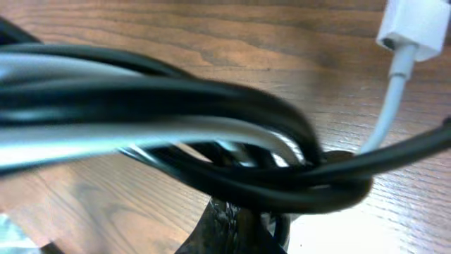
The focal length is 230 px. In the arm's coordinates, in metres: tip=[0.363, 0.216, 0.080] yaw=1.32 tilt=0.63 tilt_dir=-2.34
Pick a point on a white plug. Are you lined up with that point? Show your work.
White plug: at (417, 25)
Spot straight below the gripper: (288, 160)
Gap right in the picture ≈ 0.064 m
Gap up in the picture ≈ 0.079 m
Picture right, in the arm's axes = (cos(yaw), sin(yaw)) = (cos(1.32), sin(1.32)) = (0.248, 0.969)
Picture up, in the arm's axes = (-sin(yaw), cos(yaw)) = (-0.969, 0.248)
Move = gap right × picture right + gap up × picture up = 0.064 × (0.248, 0.969) + 0.079 × (-0.969, 0.248) = (-0.061, 0.082) m
New position = tip + move = (0.363, 0.216) + (-0.061, 0.082) = (0.302, 0.298) m
Distance to move = √((-0.061)² + 0.082²) = 0.102 m
Lined up (within 0.02 m)? 0.102 ≥ 0.02, so no
